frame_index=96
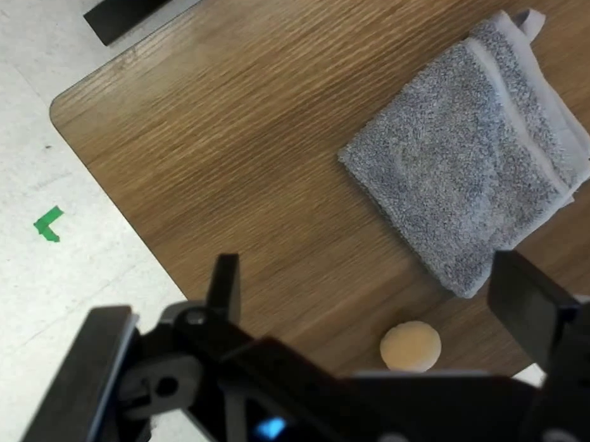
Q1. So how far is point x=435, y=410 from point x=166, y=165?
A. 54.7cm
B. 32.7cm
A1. B. 32.7cm

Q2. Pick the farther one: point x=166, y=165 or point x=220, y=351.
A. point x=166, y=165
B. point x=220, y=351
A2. A. point x=166, y=165

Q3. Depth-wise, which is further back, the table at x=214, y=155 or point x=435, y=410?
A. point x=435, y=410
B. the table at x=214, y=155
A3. B. the table at x=214, y=155

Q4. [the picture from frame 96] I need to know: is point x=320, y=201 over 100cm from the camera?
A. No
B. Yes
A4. A. No

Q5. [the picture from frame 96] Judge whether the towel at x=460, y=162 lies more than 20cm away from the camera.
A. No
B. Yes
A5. B. Yes

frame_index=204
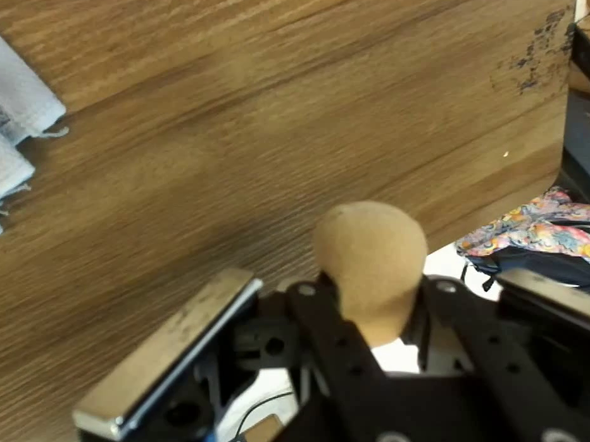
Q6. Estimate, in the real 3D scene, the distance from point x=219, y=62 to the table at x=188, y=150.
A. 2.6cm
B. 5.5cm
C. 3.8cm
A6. C. 3.8cm

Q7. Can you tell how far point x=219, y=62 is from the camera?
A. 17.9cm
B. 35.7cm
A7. A. 17.9cm

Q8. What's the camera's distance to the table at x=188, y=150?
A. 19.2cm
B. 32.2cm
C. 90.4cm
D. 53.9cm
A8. A. 19.2cm

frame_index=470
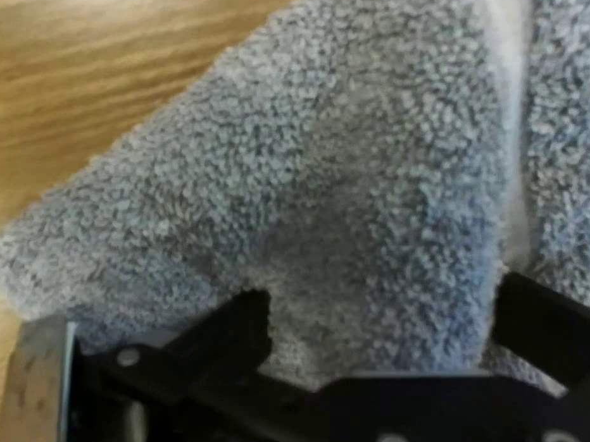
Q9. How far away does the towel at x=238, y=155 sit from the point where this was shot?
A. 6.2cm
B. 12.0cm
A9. B. 12.0cm

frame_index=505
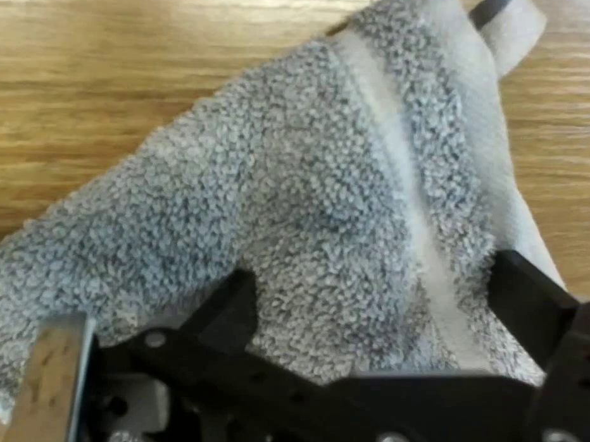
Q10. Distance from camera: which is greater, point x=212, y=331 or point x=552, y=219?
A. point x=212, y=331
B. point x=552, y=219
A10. B. point x=552, y=219

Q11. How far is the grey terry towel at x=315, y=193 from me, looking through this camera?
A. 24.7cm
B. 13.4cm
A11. B. 13.4cm

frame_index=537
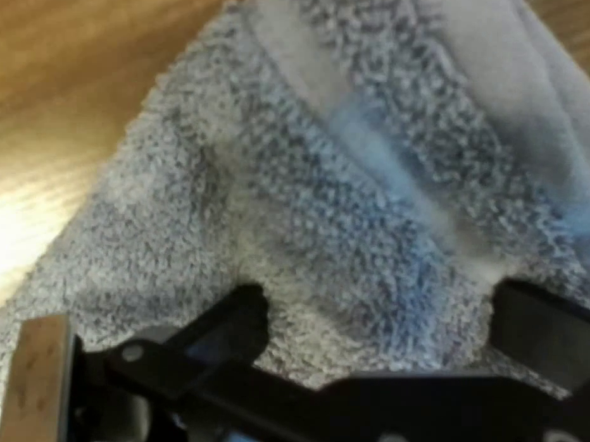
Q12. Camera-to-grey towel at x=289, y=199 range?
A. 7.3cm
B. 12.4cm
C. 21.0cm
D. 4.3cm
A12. B. 12.4cm

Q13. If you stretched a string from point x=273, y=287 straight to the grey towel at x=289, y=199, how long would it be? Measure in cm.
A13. 2.9cm

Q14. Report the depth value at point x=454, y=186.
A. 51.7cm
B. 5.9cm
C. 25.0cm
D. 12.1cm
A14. D. 12.1cm

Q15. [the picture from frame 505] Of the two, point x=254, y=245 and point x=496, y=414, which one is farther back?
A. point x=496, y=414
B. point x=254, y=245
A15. B. point x=254, y=245

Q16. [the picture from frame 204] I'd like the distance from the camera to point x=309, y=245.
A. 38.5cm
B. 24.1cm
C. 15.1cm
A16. B. 24.1cm

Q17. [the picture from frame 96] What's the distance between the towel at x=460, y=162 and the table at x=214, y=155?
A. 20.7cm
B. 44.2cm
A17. A. 20.7cm

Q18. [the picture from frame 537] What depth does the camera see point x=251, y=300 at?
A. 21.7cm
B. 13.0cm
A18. B. 13.0cm

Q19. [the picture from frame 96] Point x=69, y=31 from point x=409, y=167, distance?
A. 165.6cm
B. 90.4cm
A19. B. 90.4cm

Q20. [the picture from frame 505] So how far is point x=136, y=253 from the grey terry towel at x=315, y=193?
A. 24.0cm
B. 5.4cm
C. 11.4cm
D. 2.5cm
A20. B. 5.4cm

